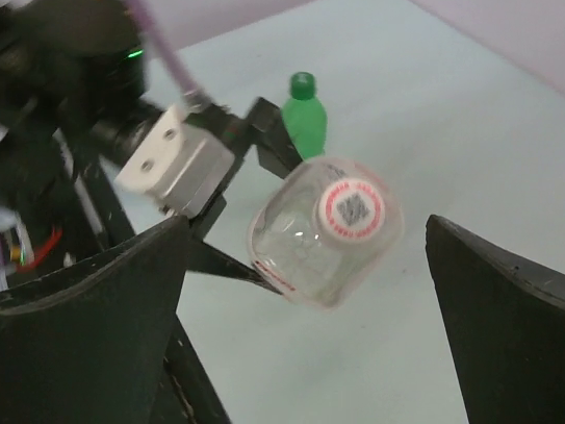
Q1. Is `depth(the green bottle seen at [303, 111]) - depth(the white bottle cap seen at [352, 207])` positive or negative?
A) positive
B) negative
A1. A)

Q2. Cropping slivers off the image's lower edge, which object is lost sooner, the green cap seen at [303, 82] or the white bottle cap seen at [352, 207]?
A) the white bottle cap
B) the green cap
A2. A)

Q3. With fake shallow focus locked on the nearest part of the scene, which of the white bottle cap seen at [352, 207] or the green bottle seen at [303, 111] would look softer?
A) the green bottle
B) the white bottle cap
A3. A)

